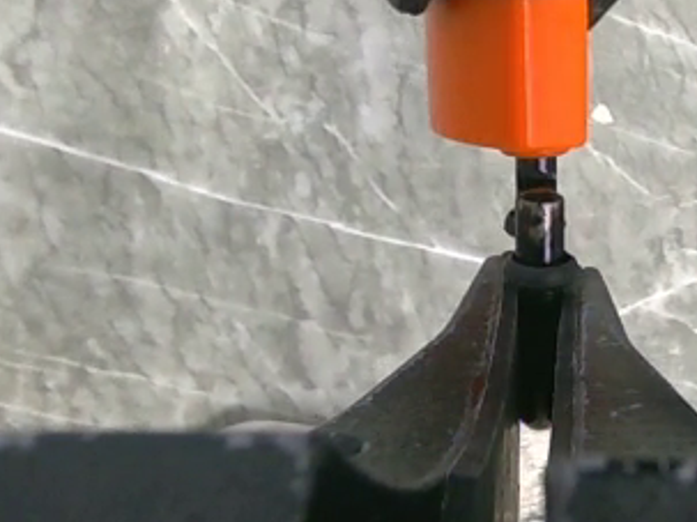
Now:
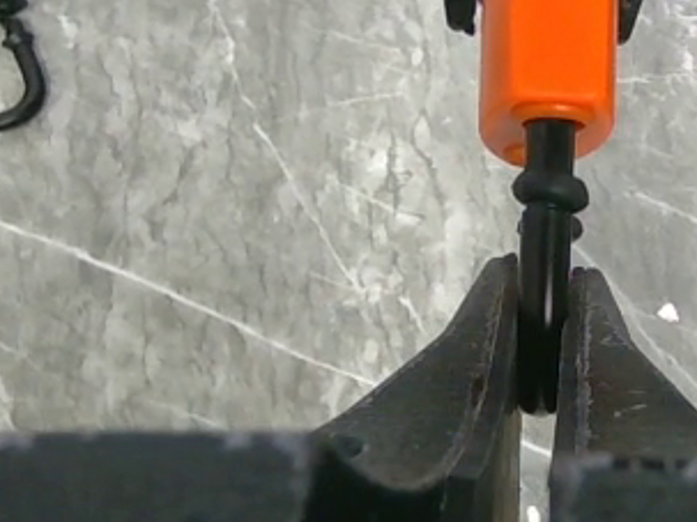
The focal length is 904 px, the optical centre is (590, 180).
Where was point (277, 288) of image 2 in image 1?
[184, 128]
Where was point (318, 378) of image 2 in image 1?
[250, 220]
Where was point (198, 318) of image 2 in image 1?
[98, 170]
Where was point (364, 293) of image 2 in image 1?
[284, 123]
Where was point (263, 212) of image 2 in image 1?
[150, 43]
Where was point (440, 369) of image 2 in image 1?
on the gripper
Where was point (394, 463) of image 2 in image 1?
on the gripper
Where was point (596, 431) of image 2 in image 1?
on the gripper
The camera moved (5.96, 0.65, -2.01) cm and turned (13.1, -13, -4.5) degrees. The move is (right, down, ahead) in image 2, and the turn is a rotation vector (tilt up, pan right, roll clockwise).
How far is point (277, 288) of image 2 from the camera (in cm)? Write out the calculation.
Match in image 1: (184, 128)
Lens distortion: small
Corrected for the turn = (184, 128) rotated by (-13.1, 13, 4.5) degrees = (406, 311)
Parallax in x = 406 - 277 = 129 px
Pixels from centre = 406 - 590 = -184 px
Depth = (focal length * move right - pixels from centre * move ahead) / parallax = (904 * 5.96 - (-184) * (-2.01)) / 129 = (5387.84 - 369.84) / 129 = 5018 / 129 = 38.9 cm
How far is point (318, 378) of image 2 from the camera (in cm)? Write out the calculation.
Match in image 1: (250, 220)
Lens distortion: small
Corrected for the turn = (250, 220) rotated by (-13.1, 13, 4.5) degrees = (453, 406)
Parallax in x = 453 - 318 = 135 px
Pixels from centre = 453 - 590 = -137 px
Depth = (focal length * move right - pixels from centre * move ahead) / parallax = (904 * 5.96 - (-137) * (-2.01)) / 135 = (5387.84 - 275.37) / 135 = 5112.47 / 135 = 37.9 cm
